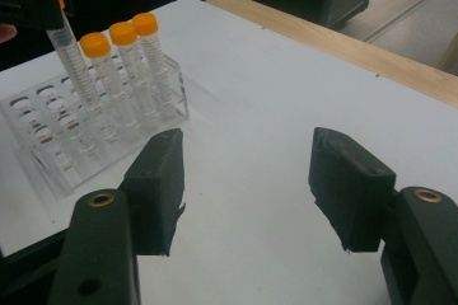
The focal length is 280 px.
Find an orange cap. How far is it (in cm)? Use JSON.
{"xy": [93, 41], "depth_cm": 21.4}
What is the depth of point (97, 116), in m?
0.246
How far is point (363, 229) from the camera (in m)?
0.079
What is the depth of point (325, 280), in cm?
21.0
